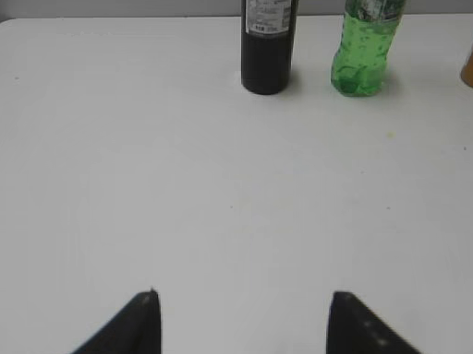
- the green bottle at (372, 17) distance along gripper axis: 40 cm
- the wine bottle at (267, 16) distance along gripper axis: 40 cm
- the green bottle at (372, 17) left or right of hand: right
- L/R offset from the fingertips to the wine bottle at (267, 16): right by 3 cm
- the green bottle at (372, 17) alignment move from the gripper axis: right by 14 cm, up by 8 cm
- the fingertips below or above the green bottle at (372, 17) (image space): below
